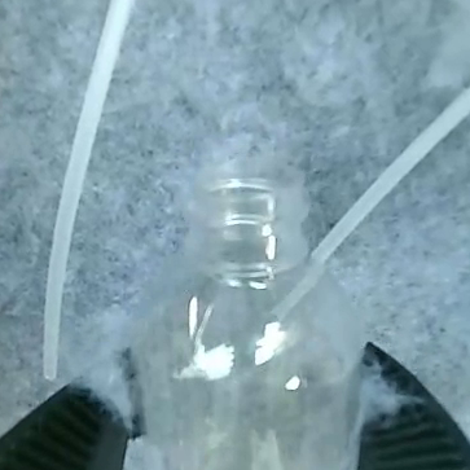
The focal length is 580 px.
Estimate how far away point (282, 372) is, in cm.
11.9
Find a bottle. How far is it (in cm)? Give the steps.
Pixel: (249, 389)
Edges: (136, 374), (356, 374)
Size in the image = 356 − 136 = 220 px
Real size ≈ 4.5 cm
Distance from the camera = focal length × real size / size in the image = 580 × 4.5 / 220 = 11.9 cm
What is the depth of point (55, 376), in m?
0.140
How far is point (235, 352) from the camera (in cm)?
11.8
